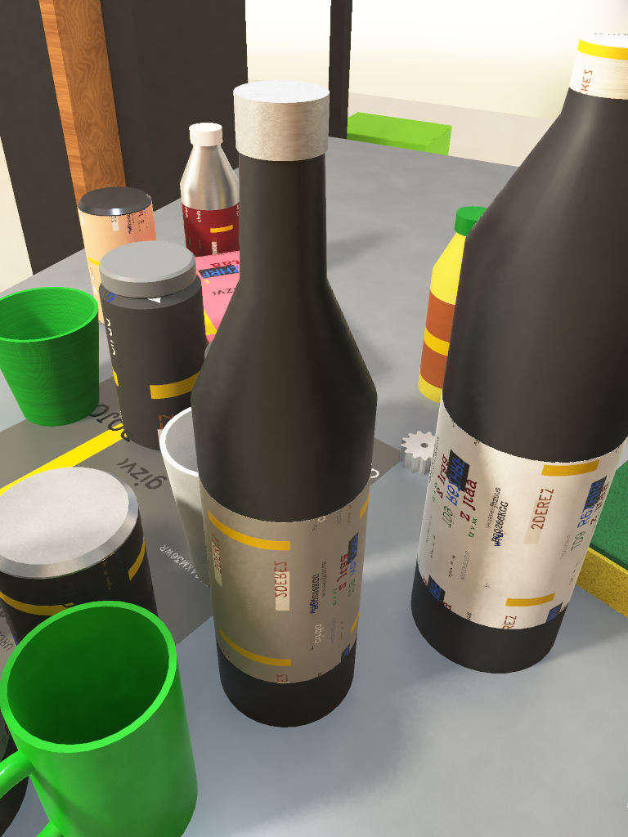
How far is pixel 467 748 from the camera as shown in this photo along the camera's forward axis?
0.366m

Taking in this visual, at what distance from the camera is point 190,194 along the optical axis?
67.9cm

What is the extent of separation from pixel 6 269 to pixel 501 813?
8.664ft

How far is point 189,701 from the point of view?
0.385m

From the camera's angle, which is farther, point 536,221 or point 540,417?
point 540,417

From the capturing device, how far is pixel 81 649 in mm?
318

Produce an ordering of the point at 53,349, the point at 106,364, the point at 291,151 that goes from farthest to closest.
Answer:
the point at 106,364, the point at 53,349, the point at 291,151

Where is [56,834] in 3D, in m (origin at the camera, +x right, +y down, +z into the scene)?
(-0.109, 0.176, 0.303)

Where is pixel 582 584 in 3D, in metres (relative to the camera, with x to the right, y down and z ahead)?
(0.168, 0.104, 0.447)

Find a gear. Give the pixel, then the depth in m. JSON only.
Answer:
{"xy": [417, 452], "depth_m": 0.533}

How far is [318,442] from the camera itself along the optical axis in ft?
0.866

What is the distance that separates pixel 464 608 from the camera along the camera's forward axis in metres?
0.379

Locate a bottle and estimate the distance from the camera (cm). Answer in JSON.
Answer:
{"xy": [532, 386], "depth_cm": 28.9}

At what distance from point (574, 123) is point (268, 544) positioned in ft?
0.646

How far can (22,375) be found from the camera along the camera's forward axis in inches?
21.13

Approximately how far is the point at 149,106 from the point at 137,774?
1554 mm

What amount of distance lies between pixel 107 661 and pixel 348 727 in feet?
0.431

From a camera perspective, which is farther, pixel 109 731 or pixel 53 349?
pixel 53 349

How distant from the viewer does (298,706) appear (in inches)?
14.31
